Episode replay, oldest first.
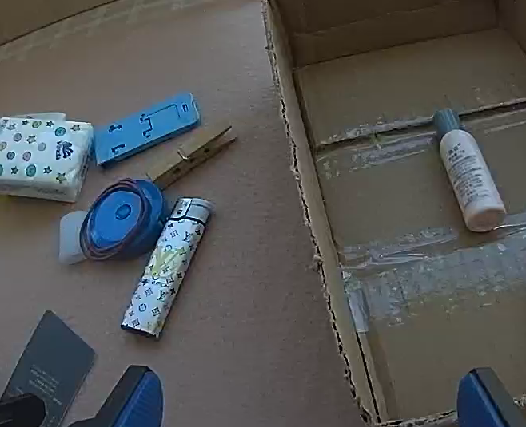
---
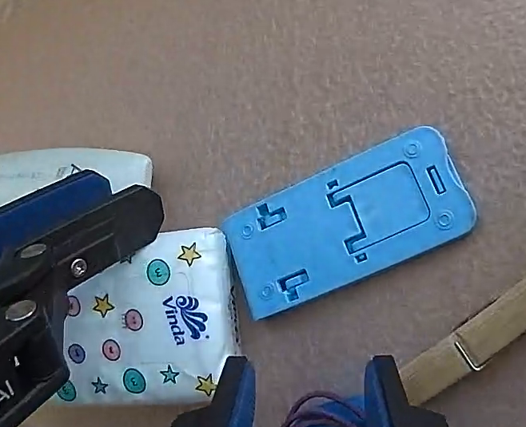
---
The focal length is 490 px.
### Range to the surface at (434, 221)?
5.3 in from the camera.

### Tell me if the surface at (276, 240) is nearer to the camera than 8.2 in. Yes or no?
yes

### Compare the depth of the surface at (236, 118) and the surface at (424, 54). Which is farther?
The surface at (236, 118) lies farther out.

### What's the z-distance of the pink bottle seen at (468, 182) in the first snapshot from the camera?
8.7 in or so.

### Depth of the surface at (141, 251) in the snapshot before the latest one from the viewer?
Roughly 10.6 in.

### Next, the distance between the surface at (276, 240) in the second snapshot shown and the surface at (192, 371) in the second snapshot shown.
Around 1.9 in.

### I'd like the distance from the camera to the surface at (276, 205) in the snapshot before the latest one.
Approximately 10.5 in.

